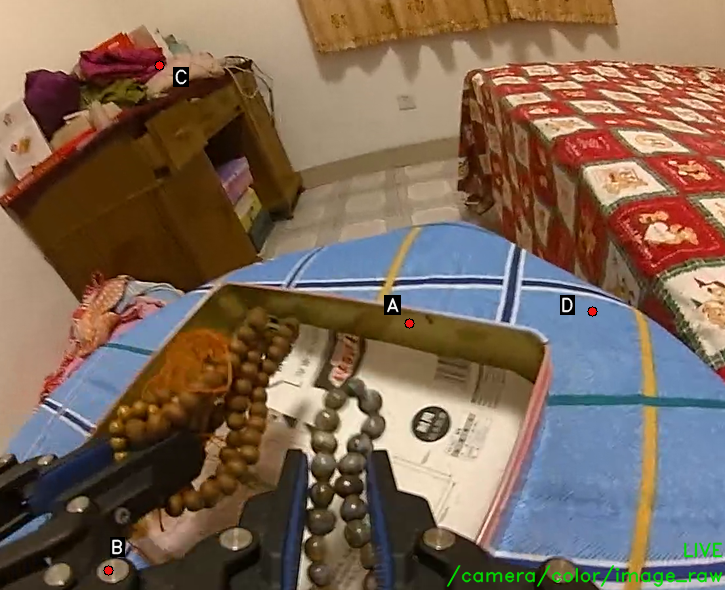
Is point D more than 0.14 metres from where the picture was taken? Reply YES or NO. YES
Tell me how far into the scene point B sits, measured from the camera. 0.053 metres
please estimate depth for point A 0.188 metres
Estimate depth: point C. 1.201 metres
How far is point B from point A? 0.157 metres
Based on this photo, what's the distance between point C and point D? 1.598 metres
